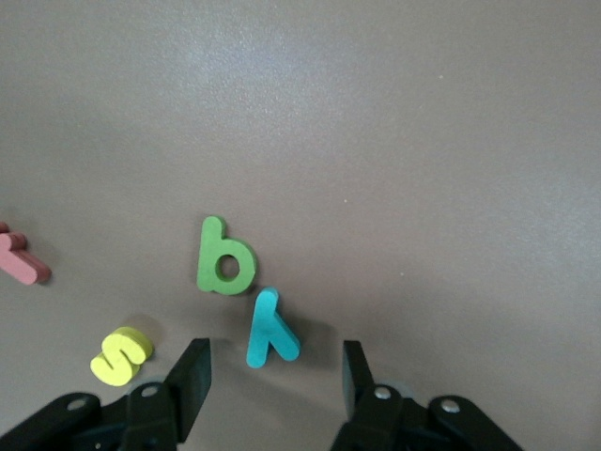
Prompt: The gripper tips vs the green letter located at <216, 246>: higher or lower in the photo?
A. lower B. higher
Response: A

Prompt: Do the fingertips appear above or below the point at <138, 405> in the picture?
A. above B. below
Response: A

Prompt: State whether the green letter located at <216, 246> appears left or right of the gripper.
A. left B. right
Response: A

